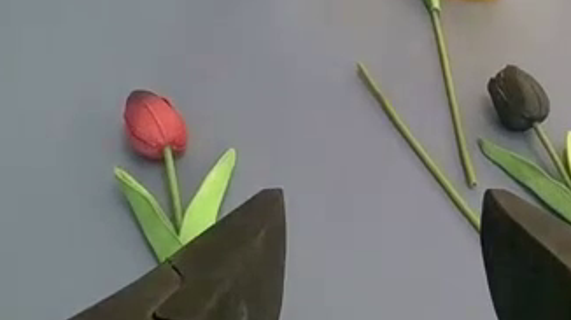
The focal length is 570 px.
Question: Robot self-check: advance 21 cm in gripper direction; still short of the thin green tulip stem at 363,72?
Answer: yes

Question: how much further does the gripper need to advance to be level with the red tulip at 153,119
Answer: 22.2 cm

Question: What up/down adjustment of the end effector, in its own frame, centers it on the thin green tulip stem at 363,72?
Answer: down 6.0 cm

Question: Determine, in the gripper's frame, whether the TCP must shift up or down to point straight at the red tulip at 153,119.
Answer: down

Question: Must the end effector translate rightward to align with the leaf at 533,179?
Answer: yes

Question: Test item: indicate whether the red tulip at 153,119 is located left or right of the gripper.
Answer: left

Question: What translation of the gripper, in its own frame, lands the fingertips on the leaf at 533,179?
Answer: right 11.5 cm, down 10.4 cm and forward 22.6 cm

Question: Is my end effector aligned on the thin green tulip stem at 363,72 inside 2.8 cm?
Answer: no

